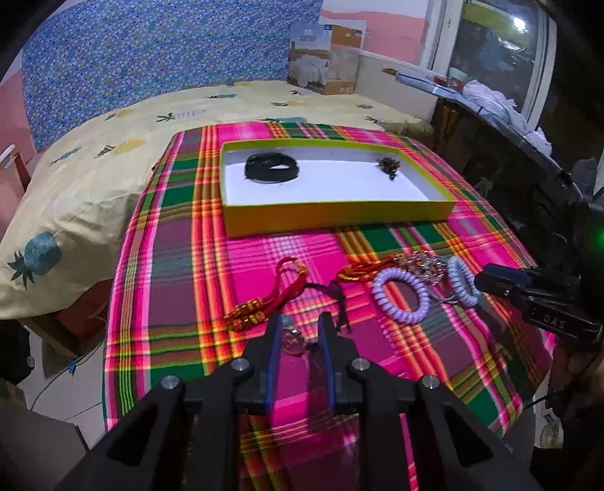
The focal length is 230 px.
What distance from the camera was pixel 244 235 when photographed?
7.74 inches

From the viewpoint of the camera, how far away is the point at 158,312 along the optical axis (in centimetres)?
14.0

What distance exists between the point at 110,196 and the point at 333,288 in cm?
46.0

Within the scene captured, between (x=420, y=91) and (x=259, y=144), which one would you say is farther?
(x=420, y=91)

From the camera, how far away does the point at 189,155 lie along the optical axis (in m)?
0.293

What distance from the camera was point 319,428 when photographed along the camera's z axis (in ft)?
0.352

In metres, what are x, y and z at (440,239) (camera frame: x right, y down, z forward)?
(0.169, -0.024, 0.239)

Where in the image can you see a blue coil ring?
(460, 281)

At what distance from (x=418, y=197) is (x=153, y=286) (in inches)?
13.16

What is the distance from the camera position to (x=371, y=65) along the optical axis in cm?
108.5

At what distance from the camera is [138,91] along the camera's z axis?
778 mm

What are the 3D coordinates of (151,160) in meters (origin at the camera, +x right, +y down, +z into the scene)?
(-0.338, -0.228, 0.421)

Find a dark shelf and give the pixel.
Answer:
[490,151]

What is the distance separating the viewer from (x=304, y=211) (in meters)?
0.192

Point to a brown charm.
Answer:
(389,166)

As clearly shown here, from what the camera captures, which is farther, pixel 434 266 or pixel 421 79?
pixel 421 79

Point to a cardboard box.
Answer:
(326, 56)

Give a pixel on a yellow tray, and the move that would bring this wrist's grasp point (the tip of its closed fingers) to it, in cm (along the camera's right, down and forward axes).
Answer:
[339, 217], offset (3.8, -7.3, 7.8)

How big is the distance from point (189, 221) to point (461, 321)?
26.8cm

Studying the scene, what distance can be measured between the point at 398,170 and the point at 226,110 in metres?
0.732

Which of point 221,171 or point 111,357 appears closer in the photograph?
point 111,357

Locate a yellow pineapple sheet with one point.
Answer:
[94, 159]

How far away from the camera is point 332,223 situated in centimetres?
21.2
